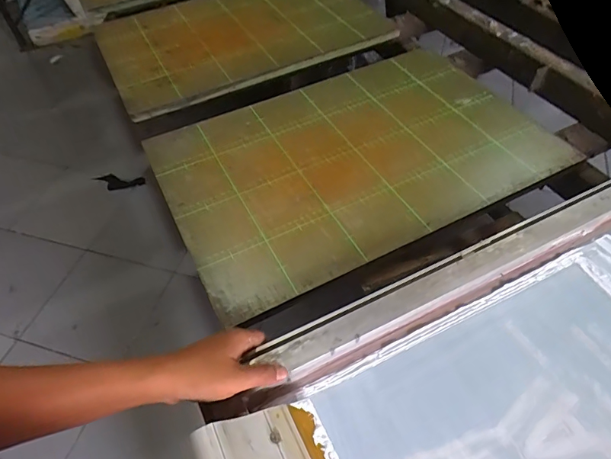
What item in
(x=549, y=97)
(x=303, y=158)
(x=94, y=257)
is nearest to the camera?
(x=303, y=158)

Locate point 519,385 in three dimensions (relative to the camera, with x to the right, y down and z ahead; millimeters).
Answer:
(221, 161, 455)

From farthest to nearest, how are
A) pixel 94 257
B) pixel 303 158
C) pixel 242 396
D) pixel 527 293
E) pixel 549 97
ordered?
pixel 94 257, pixel 549 97, pixel 303 158, pixel 527 293, pixel 242 396

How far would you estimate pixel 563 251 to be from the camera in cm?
55.7

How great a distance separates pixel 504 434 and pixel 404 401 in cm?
9.7

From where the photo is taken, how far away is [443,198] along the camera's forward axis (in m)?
0.636

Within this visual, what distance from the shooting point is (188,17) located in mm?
1027

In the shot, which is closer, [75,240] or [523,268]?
[523,268]

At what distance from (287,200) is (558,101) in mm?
515

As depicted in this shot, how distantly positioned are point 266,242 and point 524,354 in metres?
0.336

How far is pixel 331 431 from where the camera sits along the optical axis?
438 millimetres

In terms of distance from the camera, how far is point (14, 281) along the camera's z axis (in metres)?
1.645

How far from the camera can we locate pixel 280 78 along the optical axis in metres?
0.893

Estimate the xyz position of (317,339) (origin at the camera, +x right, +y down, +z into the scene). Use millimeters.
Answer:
(13, 118, 470)

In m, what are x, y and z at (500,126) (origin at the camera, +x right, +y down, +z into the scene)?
(0.325, -0.172, 0.729)

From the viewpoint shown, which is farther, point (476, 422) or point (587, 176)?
point (587, 176)

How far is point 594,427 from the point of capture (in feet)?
1.403

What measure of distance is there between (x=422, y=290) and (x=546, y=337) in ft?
0.467

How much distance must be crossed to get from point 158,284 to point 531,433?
146.8 centimetres

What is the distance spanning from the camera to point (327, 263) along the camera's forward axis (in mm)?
575

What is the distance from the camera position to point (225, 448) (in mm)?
368

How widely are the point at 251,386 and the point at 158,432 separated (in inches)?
40.95

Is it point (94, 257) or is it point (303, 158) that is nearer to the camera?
point (303, 158)
